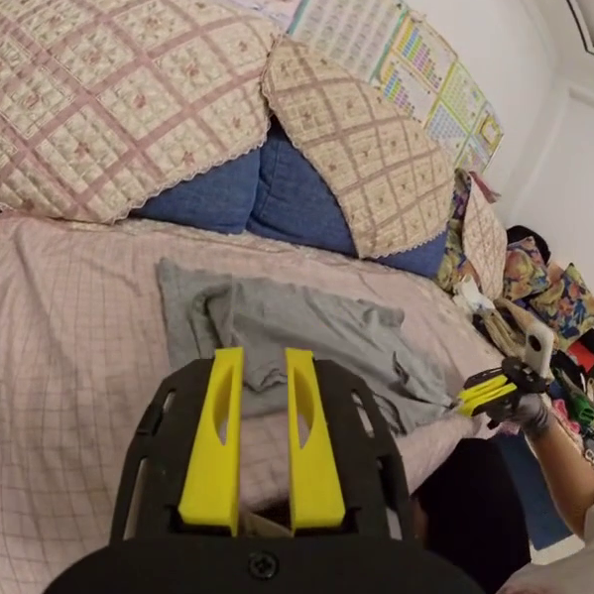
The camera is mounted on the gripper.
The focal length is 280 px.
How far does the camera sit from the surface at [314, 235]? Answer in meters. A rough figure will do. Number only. 1.30
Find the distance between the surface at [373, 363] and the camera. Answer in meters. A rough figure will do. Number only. 0.74
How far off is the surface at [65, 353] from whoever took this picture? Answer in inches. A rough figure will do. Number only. 14
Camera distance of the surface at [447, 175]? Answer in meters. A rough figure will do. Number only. 1.67
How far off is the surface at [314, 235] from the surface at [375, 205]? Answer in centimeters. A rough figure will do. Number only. 37
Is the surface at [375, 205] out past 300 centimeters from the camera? No
